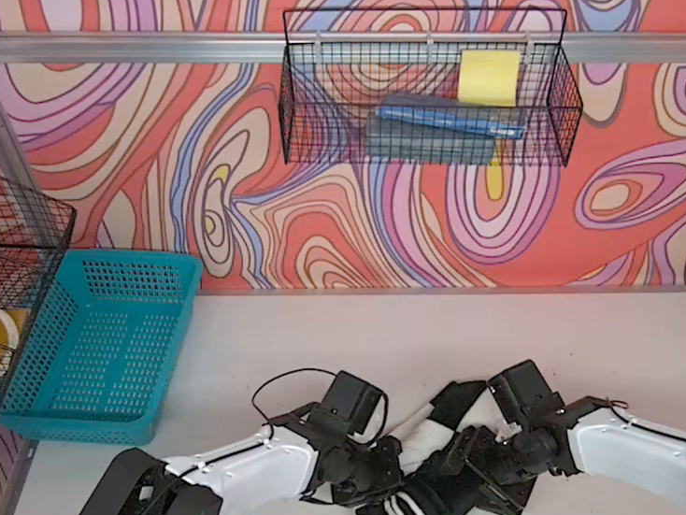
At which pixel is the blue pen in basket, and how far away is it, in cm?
(427, 117), 89.4 cm
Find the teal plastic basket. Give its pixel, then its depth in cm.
(97, 362), 112.9 cm
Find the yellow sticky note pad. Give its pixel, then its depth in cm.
(485, 78), 90.9 cm
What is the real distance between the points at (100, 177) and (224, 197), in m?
0.193
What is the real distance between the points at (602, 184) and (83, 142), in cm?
80.9
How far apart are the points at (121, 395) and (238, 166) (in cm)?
40.5
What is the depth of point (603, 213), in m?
1.147
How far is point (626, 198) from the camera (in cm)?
113.0
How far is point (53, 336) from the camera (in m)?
1.115
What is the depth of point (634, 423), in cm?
65.4
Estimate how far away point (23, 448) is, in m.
1.080
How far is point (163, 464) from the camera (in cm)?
54.1
